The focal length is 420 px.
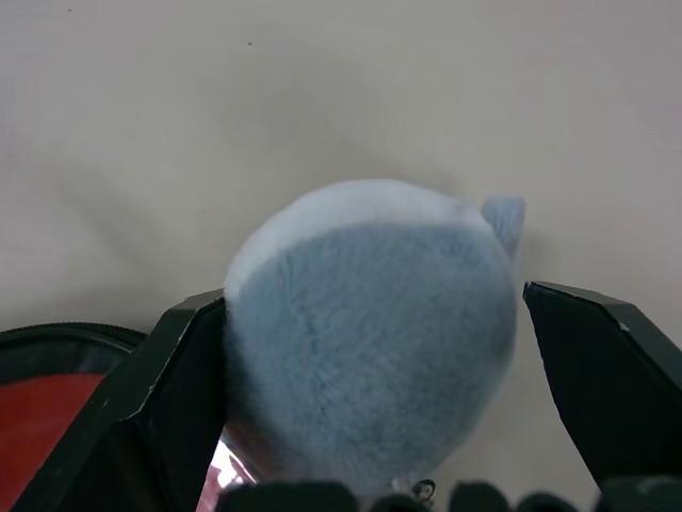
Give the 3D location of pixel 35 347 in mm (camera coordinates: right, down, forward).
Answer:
(-92, 28, 127)

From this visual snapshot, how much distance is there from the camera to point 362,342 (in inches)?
3.01

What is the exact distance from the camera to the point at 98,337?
125mm

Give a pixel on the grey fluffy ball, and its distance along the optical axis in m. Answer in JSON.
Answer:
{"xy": [368, 330], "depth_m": 0.077}

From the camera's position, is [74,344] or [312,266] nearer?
[312,266]

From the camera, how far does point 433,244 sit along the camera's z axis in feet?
0.272

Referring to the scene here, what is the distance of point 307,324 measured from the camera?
0.254ft

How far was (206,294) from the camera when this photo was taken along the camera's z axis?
0.089 m

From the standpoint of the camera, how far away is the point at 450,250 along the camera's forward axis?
84mm

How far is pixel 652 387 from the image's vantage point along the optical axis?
0.063m

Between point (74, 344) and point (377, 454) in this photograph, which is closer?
point (377, 454)

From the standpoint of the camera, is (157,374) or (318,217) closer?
(157,374)

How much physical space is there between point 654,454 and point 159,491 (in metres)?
0.074

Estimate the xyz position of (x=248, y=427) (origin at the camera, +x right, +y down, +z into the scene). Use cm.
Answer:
(-1.7, 3.3, 8.2)

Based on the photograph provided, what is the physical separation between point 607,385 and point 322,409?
0.163 ft

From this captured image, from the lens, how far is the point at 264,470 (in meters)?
0.083

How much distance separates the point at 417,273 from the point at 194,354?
0.138ft
